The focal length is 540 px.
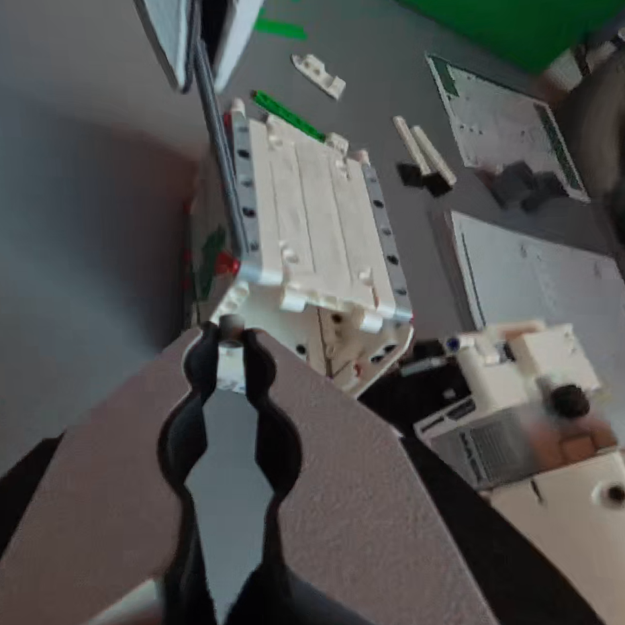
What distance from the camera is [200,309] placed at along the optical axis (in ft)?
0.687

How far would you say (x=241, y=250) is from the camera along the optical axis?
0.605ft

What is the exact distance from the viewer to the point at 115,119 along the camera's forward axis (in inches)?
10.74

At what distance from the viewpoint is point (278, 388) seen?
107 mm

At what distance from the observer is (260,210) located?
204 mm

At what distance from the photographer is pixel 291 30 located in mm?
392

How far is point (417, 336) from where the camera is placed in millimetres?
311

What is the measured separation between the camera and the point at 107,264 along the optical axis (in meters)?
0.228

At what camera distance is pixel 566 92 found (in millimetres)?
602
